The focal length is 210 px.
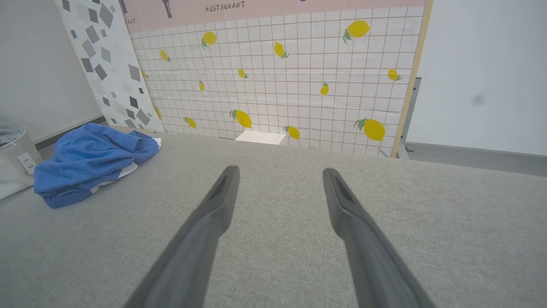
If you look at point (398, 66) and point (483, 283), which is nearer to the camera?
point (483, 283)

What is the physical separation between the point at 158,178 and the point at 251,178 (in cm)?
16.4

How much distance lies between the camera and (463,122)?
0.857 m

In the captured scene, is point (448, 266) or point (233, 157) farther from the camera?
point (233, 157)

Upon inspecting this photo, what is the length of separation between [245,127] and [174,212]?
79.6cm

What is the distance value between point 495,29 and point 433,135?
0.429m

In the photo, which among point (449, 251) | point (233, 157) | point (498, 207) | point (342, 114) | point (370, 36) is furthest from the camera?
point (342, 114)

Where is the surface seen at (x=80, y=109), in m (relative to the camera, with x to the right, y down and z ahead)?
(-1.539, -0.348, 1.625)

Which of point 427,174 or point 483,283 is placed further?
point 427,174

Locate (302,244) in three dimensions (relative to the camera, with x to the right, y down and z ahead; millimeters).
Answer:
(31, 99, 228)

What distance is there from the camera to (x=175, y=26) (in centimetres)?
91.2

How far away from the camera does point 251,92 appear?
94.2 cm

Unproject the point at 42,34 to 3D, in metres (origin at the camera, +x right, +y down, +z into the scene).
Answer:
(-1.506, -0.773, 1.275)

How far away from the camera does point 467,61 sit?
75.7cm

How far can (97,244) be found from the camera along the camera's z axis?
0.248m

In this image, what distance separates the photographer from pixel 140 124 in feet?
4.432

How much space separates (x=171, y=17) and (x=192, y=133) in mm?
556

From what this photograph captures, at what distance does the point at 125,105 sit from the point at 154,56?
0.469 metres

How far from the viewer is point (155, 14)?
91.5 centimetres

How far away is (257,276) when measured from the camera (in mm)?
202

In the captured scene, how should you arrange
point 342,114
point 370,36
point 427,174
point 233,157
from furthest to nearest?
point 342,114 > point 370,36 > point 233,157 > point 427,174

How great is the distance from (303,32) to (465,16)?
22.21 inches

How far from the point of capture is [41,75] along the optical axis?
1.348 metres
